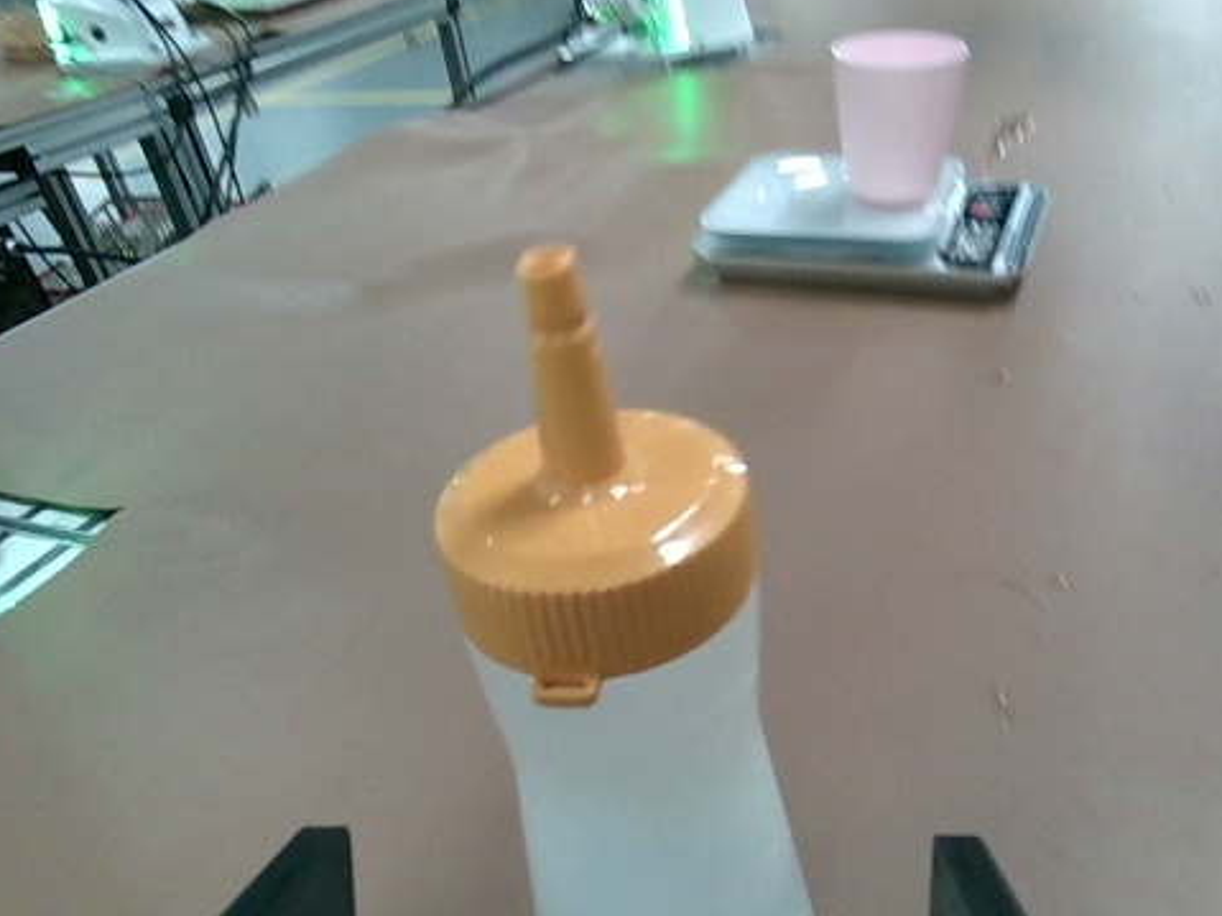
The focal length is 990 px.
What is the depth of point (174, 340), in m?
0.623
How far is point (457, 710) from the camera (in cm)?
34.1
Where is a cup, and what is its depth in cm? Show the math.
Position in the image: (899, 80)
Edge pixels: (900, 29), (900, 207)
Span in pixels = 207 - 29 = 178 px
True span: about 10.6 cm
Distance = focal length * true span / span in pixels = 990 * 10.6 / 178 = 59.0 cm
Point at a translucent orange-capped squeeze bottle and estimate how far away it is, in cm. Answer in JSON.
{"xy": [598, 529], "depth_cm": 15.0}
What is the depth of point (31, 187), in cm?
132.4
